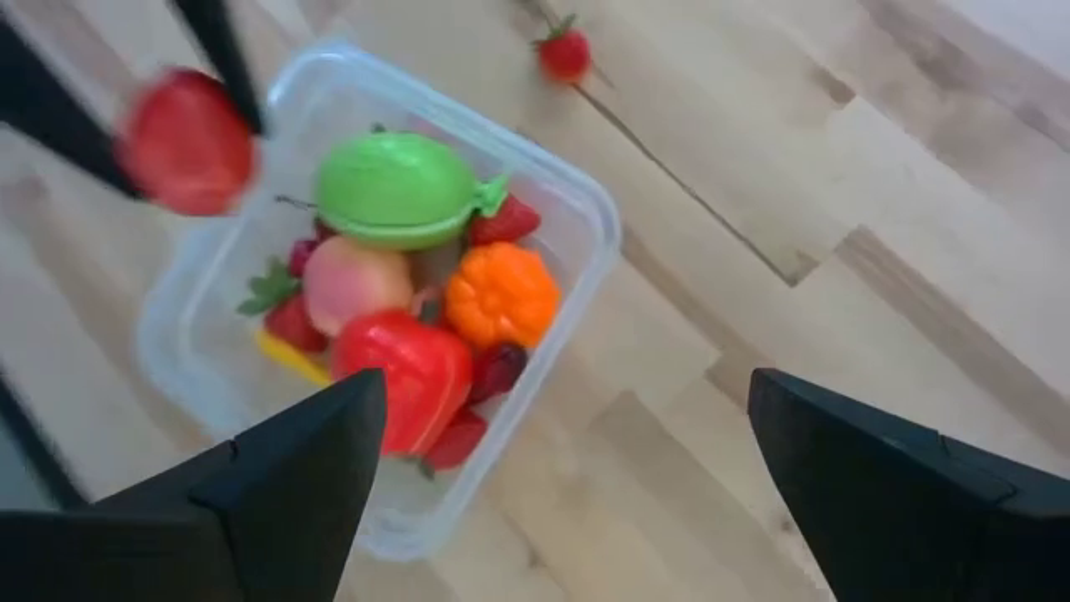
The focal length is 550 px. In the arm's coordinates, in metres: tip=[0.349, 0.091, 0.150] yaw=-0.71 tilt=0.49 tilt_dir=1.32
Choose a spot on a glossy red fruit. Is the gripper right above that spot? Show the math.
Glossy red fruit: pixel (184, 147)
Going straight down, the gripper lands at: (632, 363)
Gap right in the picture: about -0.123 m
Gap up in the picture: about 0.068 m
Picture right, in the arm's axes = (cos(yaw), sin(yaw)) = (cos(-0.71), sin(-0.71)) = (0.758, -0.652)
Picture up, in the arm's axes = (-sin(yaw), cos(yaw)) = (0.652, 0.758)
Move = gap right * picture right + gap up * picture up = -0.123 * (0.758, -0.652) + 0.068 * (0.652, 0.758) = (-0.049, 0.132) m
Goal = tip + move = (0.349, 0.091) + (-0.049, 0.132) = (0.300, 0.223) m
Distance to move = sqrt((-0.049)^2 + 0.132^2) = 0.141 m
Lined up (within 0.02 m)? 0.141 >= 0.02, so no
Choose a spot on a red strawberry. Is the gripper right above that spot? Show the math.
Red strawberry: pixel (514, 223)
Going straight down, the gripper lands at: (632, 363)
Gap right in the picture: about -0.052 m
Gap up in the picture: about 0.066 m
Picture right, in the arm's axes = (cos(yaw), sin(yaw)) = (cos(-0.71), sin(-0.71)) = (0.758, -0.652)
Picture up, in the arm's axes = (-sin(yaw), cos(yaw)) = (0.652, 0.758)
Move = gap right * picture right + gap up * picture up = -0.052 * (0.758, -0.652) + 0.066 * (0.652, 0.758) = (0.004, 0.084) m
Goal = tip + move = (0.349, 0.091) + (0.004, 0.084) = (0.353, 0.175) m
Distance to move = sqrt(0.004^2 + 0.084^2) = 0.084 m
Lined up (within 0.02 m)? 0.084 >= 0.02, so no
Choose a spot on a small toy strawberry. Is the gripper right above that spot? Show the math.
Small toy strawberry: pixel (562, 49)
Going straight down, the gripper lands at: (632, 363)
Gap right in the picture: about -0.031 m
Gap up in the picture: about 0.154 m
Picture right, in the arm's axes = (cos(yaw), sin(yaw)) = (cos(-0.71), sin(-0.71)) = (0.758, -0.652)
Picture up, in the arm's axes = (-sin(yaw), cos(yaw)) = (0.652, 0.758)
Move = gap right * picture right + gap up * picture up = -0.031 * (0.758, -0.652) + 0.154 * (0.652, 0.758) = (0.077, 0.137) m
Goal = tip + move = (0.349, 0.091) + (0.077, 0.137) = (0.426, 0.228) m
Distance to move = sqrt(0.077^2 + 0.137^2) = 0.157 m
Lined up (within 0.02 m)? 0.157 >= 0.02, so no
